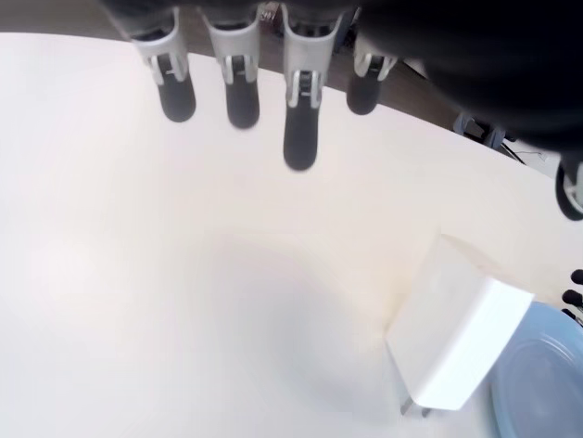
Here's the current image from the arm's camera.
Q: How far does the camera sit from the charger located at (457,338)?
a. 7.0 cm b. 13.0 cm
A: b
Q: Which is nearest the camera out of the spot at pixel (503,361) and the spot at pixel (520,302)?
a. the spot at pixel (520,302) b. the spot at pixel (503,361)
A: a
Q: Check which of the spot at pixel (457,346) and the spot at pixel (413,411) is farther from the camera.
a. the spot at pixel (457,346) b. the spot at pixel (413,411)
A: b
Q: For the spot at pixel (431,411) and the spot at pixel (551,321), whose distance to the camera is larger?
a. the spot at pixel (431,411) b. the spot at pixel (551,321)
A: b
Q: Give the 3D distance separating the spot at pixel (551,321) and the spot at pixel (413,411).
a. 15.9 cm b. 10.1 cm
A: a
Q: What's the distance between the spot at pixel (431,411) and the charger located at (457,338)?
a. 10.7 cm b. 6.2 cm
A: b
Q: Give me the depth of the spot at pixel (403,392).
a. 17.1 cm b. 8.7 cm
A: a
Q: Measure the spot at pixel (503,361) to the spot at pixel (403,392), straight line.
a. 4.4 cm b. 8.1 cm
A: b
